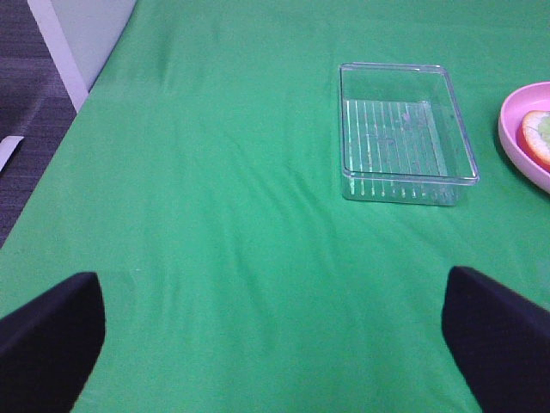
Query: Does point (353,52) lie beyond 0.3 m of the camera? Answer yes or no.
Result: Yes.
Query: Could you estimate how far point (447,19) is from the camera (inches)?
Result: Maybe 27.6 in.
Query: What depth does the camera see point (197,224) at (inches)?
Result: It's 17.1 in away.
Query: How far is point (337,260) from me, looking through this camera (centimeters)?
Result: 41.0 cm, roughly.
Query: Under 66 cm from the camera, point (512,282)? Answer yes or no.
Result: Yes.
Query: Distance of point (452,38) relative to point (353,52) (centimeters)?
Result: Best guess: 16.2 cm.
